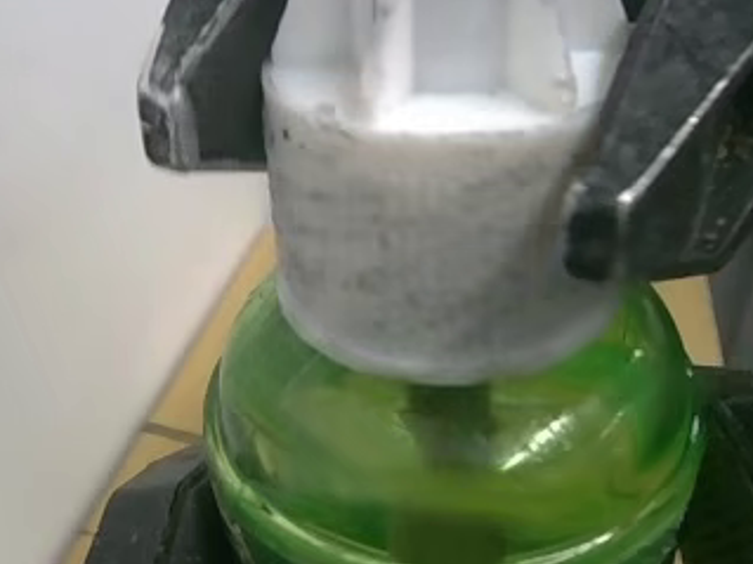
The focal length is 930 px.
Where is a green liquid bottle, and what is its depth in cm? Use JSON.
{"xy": [449, 496], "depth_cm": 6.6}
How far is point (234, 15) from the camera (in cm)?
6.6
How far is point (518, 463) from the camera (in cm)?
6.5
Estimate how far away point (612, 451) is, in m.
0.07
